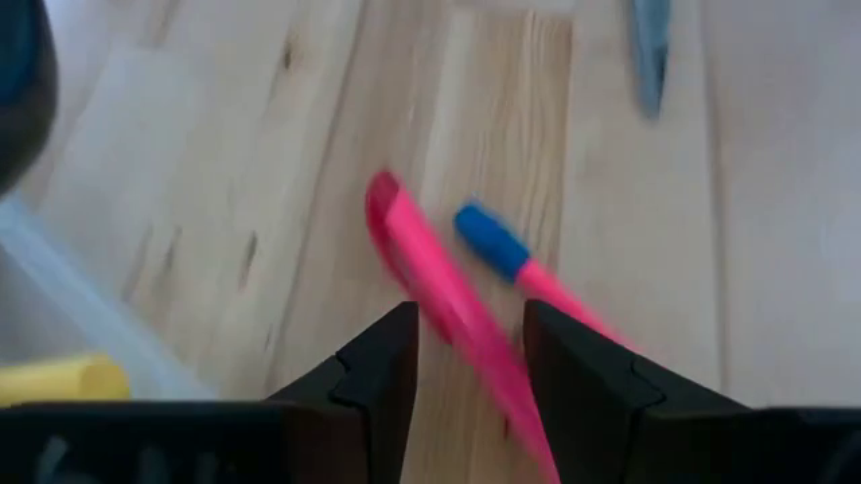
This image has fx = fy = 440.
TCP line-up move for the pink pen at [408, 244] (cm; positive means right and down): -1.7, -1.4
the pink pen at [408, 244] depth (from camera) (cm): 12.3
